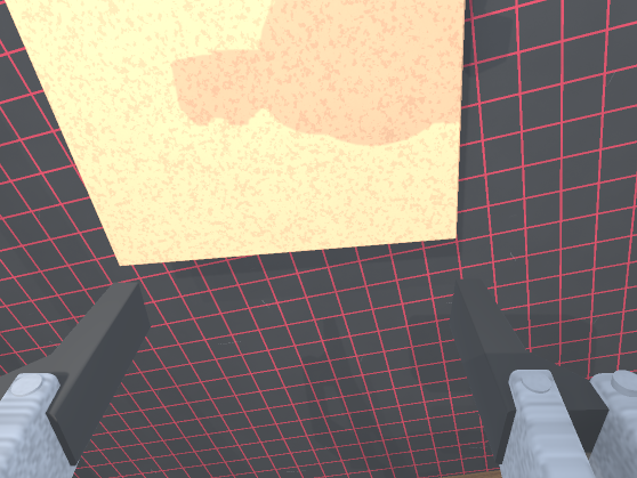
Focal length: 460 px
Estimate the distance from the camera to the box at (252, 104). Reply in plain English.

The box at (252, 104) has a depth from the camera of 22.3 cm.

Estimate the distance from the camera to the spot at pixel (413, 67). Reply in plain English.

The spot at pixel (413, 67) has a depth from the camera of 21.1 cm.

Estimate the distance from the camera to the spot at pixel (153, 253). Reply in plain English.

The spot at pixel (153, 253) has a depth from the camera of 27.2 cm.

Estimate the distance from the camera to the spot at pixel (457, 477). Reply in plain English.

The spot at pixel (457, 477) has a depth from the camera of 191.1 cm.

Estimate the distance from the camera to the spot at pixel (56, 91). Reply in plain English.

The spot at pixel (56, 91) has a depth from the camera of 22.5 cm.

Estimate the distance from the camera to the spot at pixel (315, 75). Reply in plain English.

The spot at pixel (315, 75) has a depth from the camera of 21.5 cm.

